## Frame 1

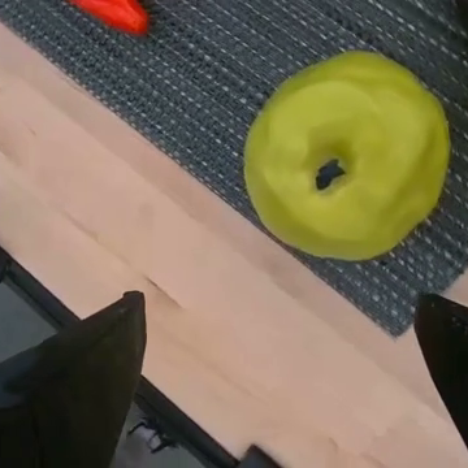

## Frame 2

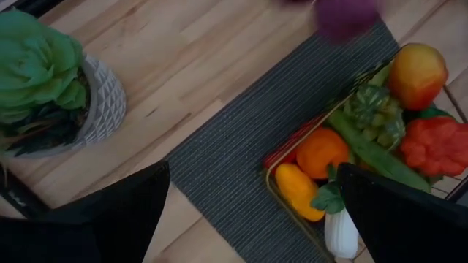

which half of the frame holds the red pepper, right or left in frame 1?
left
